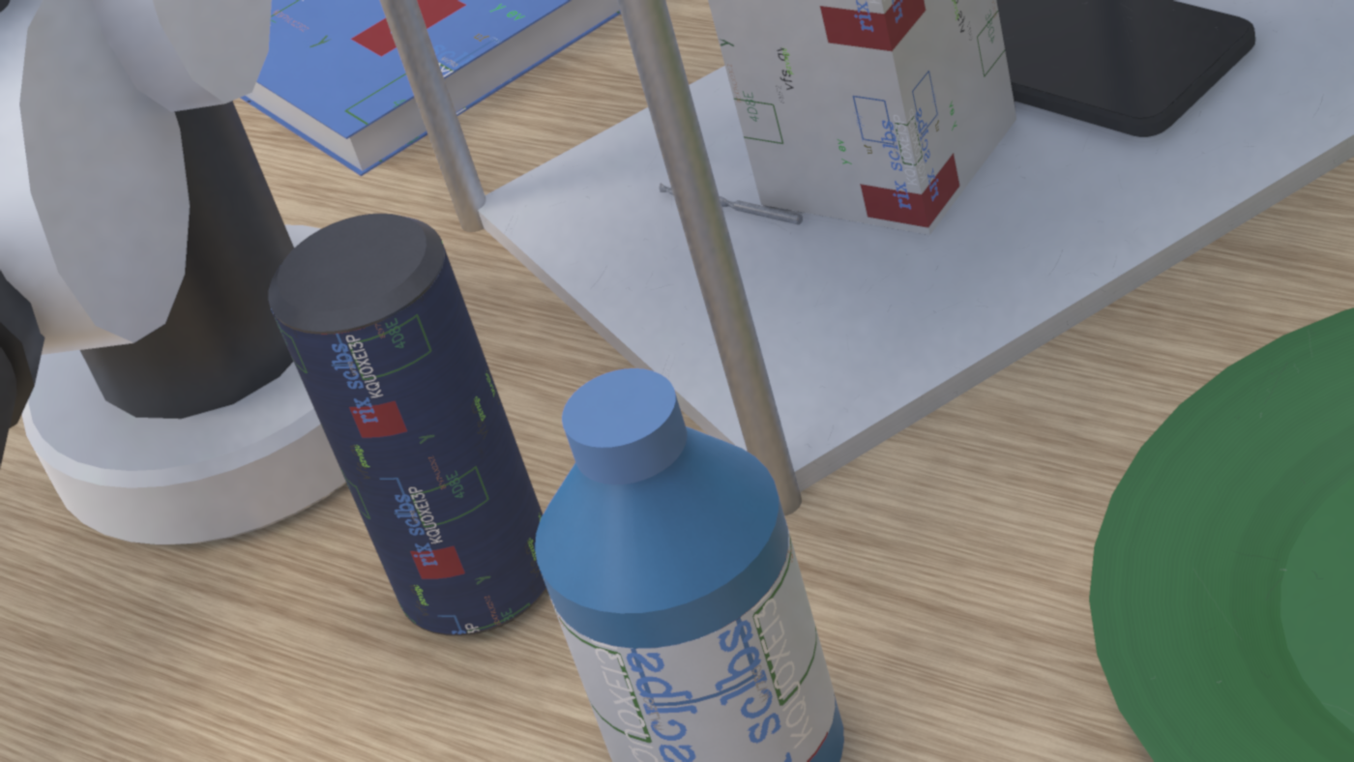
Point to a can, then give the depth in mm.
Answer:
(413, 419), 701 mm

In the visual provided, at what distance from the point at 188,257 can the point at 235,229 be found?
19 millimetres

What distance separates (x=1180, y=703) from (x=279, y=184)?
18.84 inches

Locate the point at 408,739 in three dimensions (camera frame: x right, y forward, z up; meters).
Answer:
(-0.082, 0.734, -0.109)

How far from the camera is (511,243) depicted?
2.977ft

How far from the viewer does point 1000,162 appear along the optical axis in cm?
87.1

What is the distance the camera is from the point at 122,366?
0.81 metres

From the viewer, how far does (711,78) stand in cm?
95.8

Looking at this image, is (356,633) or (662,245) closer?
(356,633)

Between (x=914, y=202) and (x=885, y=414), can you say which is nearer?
(x=885, y=414)

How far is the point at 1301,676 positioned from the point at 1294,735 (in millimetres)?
26

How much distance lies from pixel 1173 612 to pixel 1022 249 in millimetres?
185

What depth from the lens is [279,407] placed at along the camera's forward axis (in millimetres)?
817

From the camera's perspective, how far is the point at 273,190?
987 millimetres

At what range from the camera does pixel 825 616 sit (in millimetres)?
733

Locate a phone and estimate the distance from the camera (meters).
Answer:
[1119, 58], 0.889 meters

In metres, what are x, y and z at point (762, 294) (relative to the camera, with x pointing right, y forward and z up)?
(0.030, 0.845, 0.030)

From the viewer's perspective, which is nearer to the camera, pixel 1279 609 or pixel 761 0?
pixel 1279 609

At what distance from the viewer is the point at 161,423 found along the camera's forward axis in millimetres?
826
